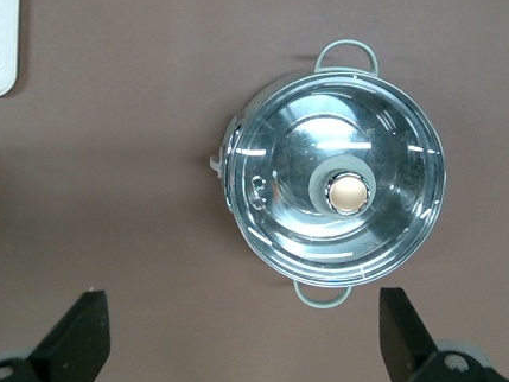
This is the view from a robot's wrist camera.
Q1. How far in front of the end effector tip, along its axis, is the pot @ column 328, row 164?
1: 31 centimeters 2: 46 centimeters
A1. 1

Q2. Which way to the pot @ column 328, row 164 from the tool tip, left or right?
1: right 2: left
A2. 1

